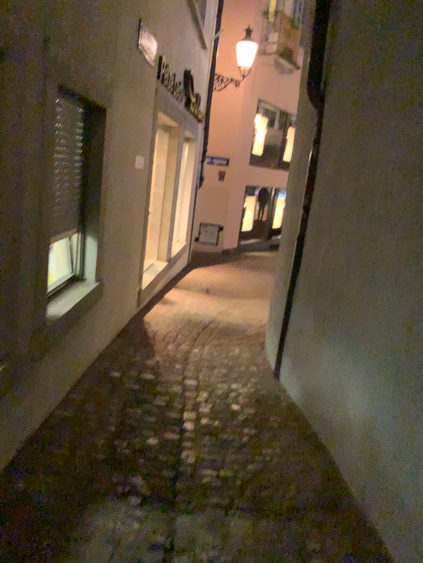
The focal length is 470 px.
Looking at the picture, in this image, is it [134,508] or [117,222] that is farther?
[117,222]

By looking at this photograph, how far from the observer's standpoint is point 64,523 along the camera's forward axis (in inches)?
71.7

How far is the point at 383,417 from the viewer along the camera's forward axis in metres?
1.96

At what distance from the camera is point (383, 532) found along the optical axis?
1.82m

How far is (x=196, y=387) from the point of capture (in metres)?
3.44

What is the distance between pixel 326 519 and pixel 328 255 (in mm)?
1449

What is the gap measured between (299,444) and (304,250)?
52.9 inches

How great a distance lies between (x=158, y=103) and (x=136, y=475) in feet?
12.7

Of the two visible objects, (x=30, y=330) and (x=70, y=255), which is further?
(x=70, y=255)

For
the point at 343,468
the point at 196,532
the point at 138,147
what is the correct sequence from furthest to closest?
the point at 138,147 → the point at 343,468 → the point at 196,532

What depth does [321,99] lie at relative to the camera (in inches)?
122

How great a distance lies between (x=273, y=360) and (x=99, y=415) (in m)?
1.63

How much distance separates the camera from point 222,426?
9.35 ft

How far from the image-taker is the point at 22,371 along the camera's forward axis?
2.06m

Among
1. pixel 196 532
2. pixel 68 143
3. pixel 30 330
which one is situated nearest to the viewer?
pixel 196 532

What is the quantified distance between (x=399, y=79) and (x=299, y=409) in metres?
2.08

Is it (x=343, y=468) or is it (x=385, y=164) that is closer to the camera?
(x=385, y=164)

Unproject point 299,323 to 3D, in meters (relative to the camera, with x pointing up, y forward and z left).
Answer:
(-0.34, 3.29, -0.63)

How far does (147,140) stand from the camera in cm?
456

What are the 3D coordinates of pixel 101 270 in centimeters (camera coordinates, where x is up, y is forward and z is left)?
(4, 374, 88)

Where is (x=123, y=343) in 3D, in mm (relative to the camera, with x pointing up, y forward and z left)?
(-622, 4281, 801)

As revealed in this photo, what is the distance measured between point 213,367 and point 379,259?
2.10m

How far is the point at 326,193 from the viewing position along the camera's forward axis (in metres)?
2.93
